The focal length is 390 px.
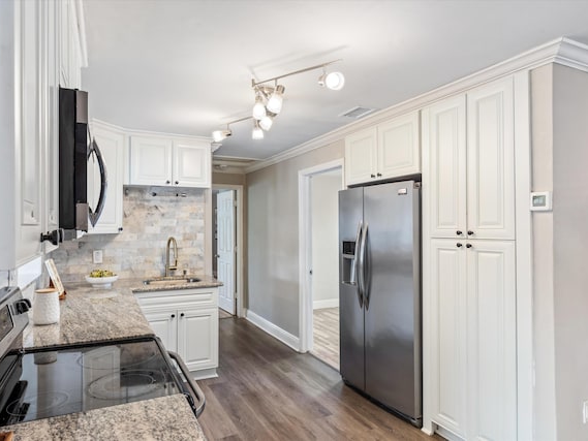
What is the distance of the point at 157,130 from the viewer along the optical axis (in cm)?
375

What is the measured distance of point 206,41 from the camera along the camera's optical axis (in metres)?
1.94

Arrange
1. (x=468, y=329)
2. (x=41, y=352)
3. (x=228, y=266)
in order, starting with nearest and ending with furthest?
1. (x=41, y=352)
2. (x=468, y=329)
3. (x=228, y=266)

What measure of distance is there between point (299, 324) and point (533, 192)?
297 cm

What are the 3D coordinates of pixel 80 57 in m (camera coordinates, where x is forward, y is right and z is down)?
(1.83, -1.00, -0.77)

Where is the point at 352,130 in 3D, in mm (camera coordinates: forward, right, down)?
(3533, 526, -805)

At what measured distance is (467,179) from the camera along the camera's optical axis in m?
2.46

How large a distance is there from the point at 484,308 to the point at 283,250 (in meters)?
2.83

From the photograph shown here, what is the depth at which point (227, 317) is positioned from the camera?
6.03m

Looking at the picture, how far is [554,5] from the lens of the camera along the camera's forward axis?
165 cm

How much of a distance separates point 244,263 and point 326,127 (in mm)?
2979

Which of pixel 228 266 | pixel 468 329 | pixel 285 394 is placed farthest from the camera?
pixel 228 266

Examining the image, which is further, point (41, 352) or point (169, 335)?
point (169, 335)

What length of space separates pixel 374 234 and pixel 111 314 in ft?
6.29

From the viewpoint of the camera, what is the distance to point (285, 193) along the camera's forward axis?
4.86m

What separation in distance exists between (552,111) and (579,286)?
0.96 meters

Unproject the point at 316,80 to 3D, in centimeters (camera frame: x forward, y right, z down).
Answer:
(244, 14, -87)

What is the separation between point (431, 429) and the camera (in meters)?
2.70

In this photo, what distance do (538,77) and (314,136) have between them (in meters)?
2.17

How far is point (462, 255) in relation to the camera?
2.50 meters

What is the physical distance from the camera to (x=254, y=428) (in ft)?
9.12

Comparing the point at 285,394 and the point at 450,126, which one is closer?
the point at 450,126
